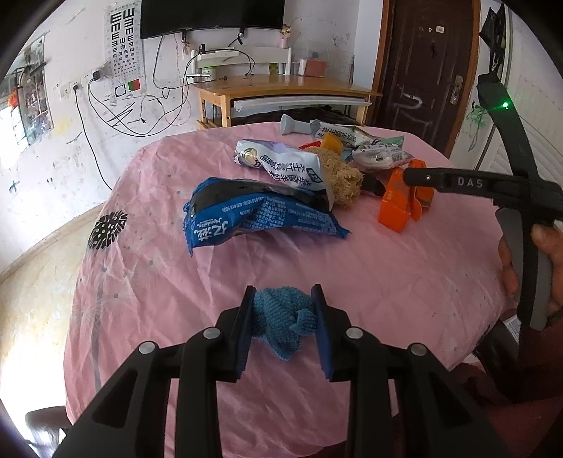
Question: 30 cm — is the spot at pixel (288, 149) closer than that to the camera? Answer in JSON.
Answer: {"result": true}

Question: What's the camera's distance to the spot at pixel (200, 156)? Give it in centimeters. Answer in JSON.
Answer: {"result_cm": 24.0}

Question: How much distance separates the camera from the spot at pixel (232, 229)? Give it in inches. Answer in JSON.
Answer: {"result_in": 4.5}

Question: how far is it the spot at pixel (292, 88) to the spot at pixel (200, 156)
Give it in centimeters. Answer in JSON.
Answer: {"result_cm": 87.9}

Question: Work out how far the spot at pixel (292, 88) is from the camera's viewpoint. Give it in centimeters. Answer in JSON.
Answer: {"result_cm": 84.8}

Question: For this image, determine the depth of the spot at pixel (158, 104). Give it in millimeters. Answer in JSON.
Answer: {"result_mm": 1007}

